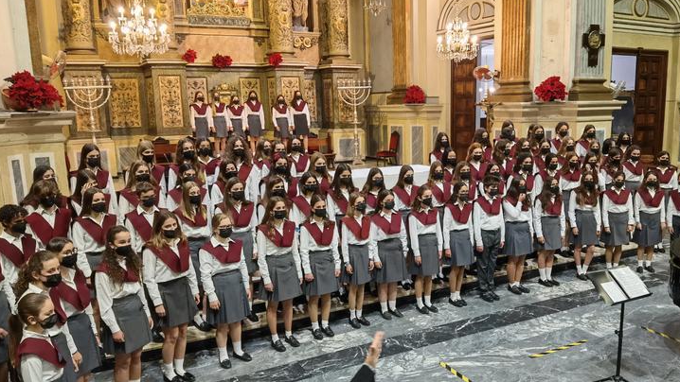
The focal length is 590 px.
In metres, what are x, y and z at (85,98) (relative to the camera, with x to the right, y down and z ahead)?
(-6.40, -2.32, 15.96)

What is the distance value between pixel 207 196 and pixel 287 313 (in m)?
2.78

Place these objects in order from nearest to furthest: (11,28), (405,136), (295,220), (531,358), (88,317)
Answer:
1. (88,317)
2. (531,358)
3. (295,220)
4. (11,28)
5. (405,136)

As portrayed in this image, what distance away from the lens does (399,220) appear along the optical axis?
7.35m

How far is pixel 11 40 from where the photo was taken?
9.00 metres

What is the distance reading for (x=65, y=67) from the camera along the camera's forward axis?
15505mm

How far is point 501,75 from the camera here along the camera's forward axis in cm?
1343

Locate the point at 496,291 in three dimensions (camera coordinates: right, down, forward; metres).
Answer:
(2.29, 1.47, 8.43)

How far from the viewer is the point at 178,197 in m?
8.58

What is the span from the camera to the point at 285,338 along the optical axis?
703 centimetres

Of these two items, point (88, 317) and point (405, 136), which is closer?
point (88, 317)

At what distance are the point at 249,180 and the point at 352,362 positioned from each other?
4292 mm

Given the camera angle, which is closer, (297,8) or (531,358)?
(531,358)

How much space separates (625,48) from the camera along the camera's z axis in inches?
560

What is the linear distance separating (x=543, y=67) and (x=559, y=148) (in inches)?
101

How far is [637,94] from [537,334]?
1044 centimetres

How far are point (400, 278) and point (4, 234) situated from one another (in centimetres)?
420

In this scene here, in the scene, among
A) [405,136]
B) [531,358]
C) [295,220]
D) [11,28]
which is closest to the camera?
[531,358]

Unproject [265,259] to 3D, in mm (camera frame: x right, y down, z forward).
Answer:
(-805, 764, 6645)

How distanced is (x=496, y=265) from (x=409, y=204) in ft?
7.42

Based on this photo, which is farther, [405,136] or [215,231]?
[405,136]

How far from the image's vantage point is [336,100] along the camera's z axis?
18622 mm

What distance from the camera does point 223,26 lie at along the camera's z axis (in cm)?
1801
